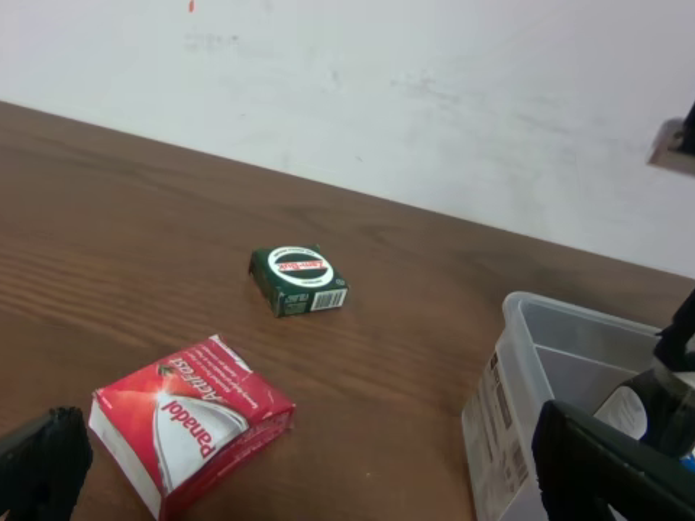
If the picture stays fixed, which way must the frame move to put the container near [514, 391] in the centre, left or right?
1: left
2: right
2

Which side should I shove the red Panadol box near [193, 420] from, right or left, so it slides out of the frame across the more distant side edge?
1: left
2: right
1

